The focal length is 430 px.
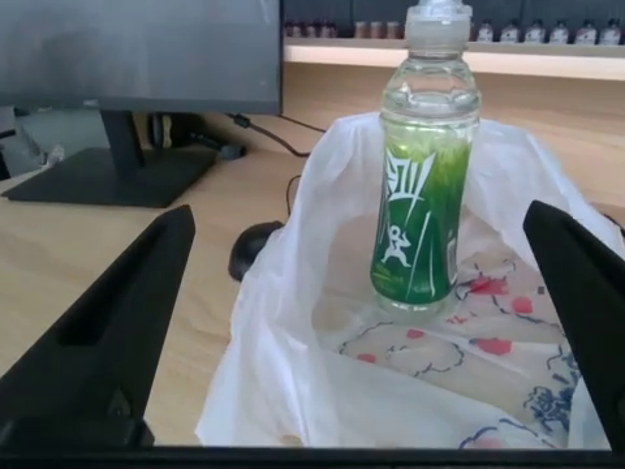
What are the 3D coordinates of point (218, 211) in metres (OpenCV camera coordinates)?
(-0.115, -0.028, 0.531)

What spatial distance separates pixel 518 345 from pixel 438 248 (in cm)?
9.5

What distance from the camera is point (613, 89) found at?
45.7 cm

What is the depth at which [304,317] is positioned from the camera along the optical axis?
27.8 centimetres

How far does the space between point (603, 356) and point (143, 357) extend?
0.094m

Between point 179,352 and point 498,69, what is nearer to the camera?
point 179,352

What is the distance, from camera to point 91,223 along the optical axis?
1.696ft

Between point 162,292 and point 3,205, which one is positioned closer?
point 162,292

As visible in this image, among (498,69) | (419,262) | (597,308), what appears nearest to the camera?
(597,308)

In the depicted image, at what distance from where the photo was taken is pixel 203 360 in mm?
318

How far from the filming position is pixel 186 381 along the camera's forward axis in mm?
301

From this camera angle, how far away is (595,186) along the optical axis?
1.671 ft

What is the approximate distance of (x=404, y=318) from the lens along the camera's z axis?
1.126ft

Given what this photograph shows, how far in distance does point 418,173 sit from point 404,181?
0.040ft

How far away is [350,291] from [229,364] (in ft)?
0.469

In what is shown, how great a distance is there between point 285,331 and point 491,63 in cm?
34.3

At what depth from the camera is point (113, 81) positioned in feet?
1.817

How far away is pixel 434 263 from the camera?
0.312 meters

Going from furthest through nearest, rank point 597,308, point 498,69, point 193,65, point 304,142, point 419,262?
1. point 304,142
2. point 193,65
3. point 498,69
4. point 419,262
5. point 597,308

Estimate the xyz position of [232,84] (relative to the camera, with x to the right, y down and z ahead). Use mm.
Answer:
(-96, -183, 522)

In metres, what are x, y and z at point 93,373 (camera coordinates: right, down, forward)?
(-0.036, 0.023, 0.071)

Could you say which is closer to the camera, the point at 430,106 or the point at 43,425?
the point at 43,425

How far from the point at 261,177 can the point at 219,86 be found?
0.141 metres
